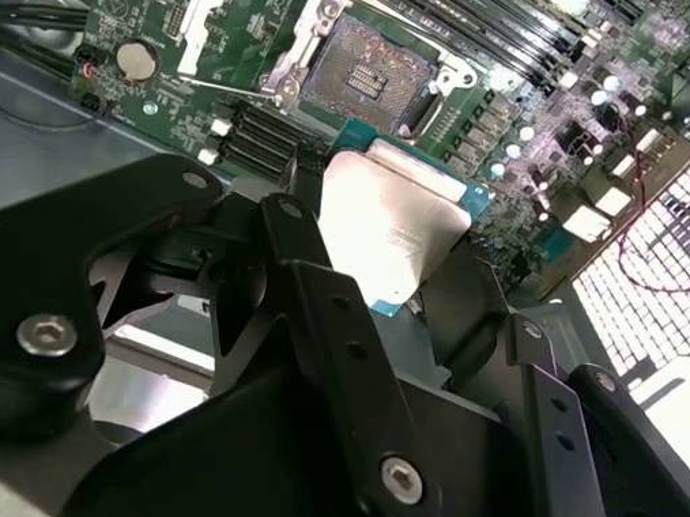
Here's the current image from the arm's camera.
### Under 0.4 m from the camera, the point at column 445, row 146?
Yes.

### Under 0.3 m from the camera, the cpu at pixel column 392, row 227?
Yes.

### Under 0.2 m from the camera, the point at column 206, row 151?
No.

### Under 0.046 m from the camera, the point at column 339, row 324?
No.

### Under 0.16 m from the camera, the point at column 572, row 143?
No.

